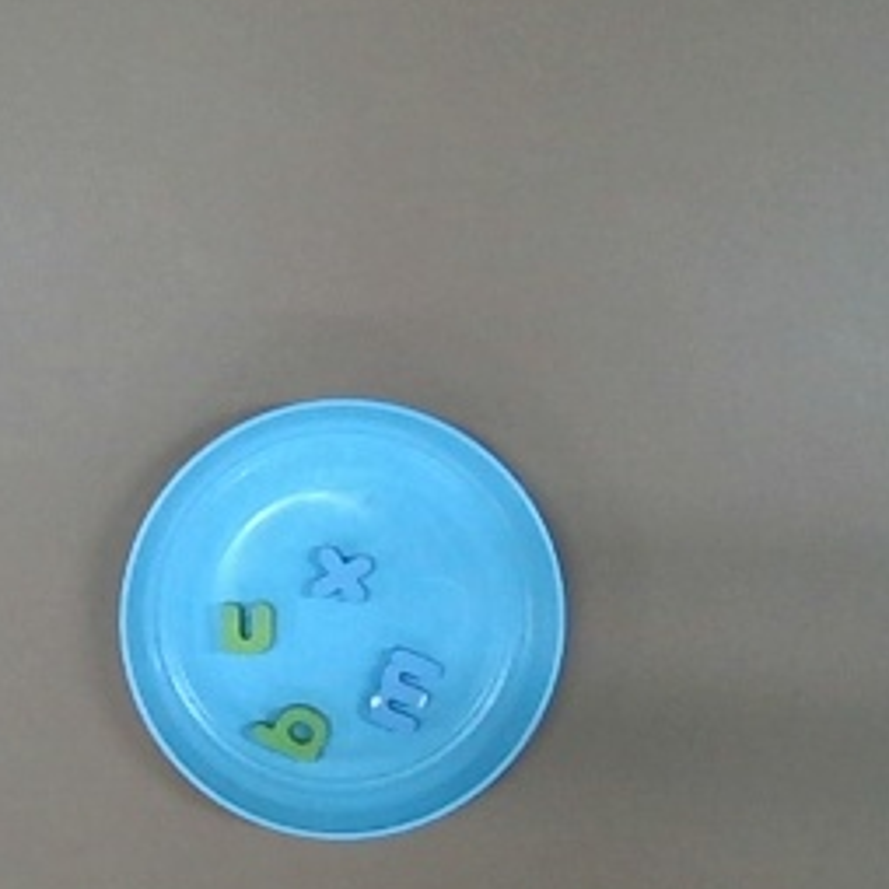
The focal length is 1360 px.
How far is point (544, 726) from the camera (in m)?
0.640
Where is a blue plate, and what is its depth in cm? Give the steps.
Position in the image: (341, 589)
Edges: (188, 776), (499, 464)
Span in the image = √((499 − 188)² + (776 − 464)²) = 441 px
Real span ≈ 20.0 cm
Depth = focal length × real span / span in the image = 1360 × 20.0 / 441 = 61.7 cm
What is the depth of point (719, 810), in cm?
64.4
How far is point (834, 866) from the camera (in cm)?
64.7
